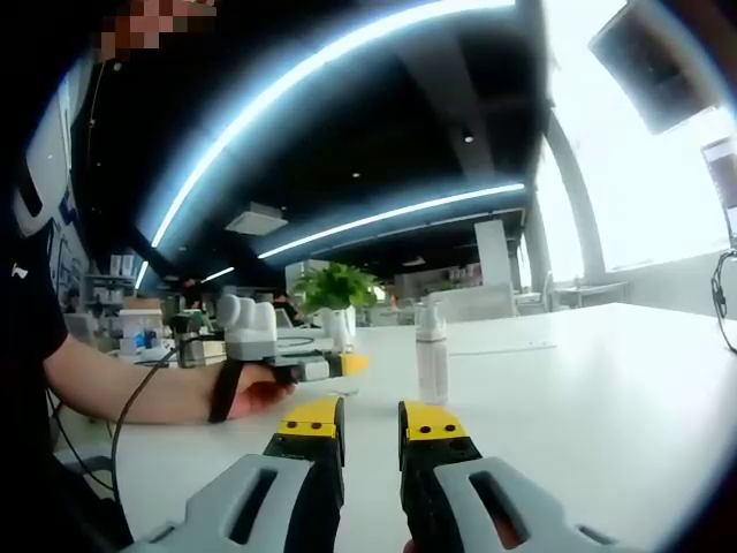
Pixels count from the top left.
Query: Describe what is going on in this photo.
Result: A gripper points across a table towards a bottle and a leafy plant in a bright, open office-like room. On the left, a person in dark clothing rests an arm on the table with a device strapped to the wrist. Long strip lights run across the dark ceiling, and bright windows line the right side.
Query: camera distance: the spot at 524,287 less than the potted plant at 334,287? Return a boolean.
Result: False
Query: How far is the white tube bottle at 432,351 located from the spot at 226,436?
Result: Roughly 24 cm
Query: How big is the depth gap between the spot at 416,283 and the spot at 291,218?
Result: Roughly 123 cm
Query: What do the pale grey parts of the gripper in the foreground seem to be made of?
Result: Plastic
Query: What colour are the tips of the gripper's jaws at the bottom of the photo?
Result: Yellow and black
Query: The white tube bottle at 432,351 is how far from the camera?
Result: Roughly 25 cm
